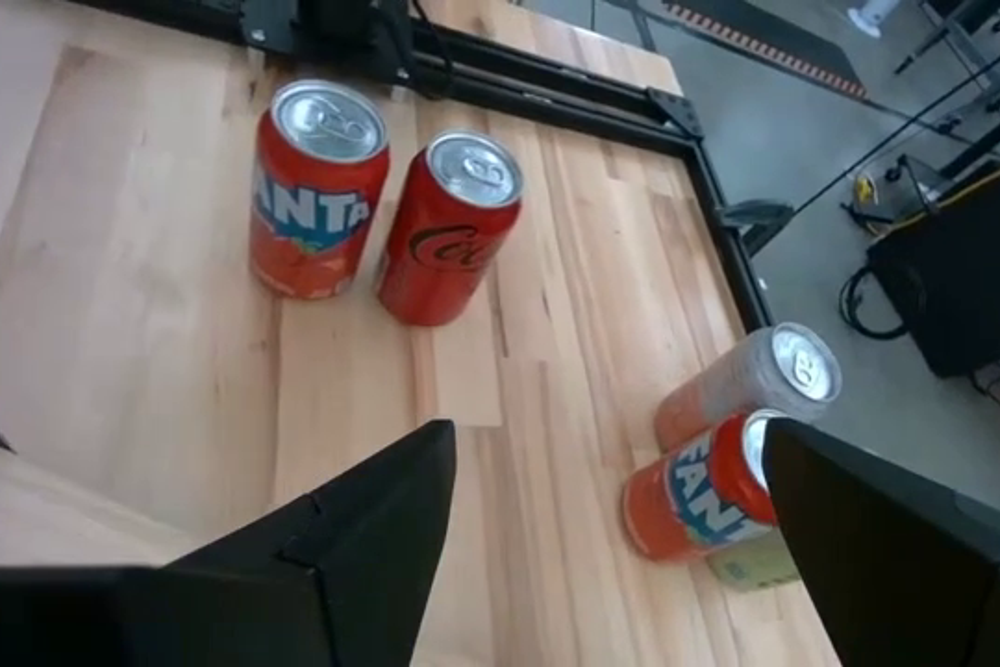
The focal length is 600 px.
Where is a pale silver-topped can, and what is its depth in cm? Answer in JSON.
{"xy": [760, 384], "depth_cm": 36.0}
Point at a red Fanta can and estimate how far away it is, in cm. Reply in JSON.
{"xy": [710, 488], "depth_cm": 31.9}
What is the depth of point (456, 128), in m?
0.516
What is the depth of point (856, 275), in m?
2.166
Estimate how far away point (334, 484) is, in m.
0.077
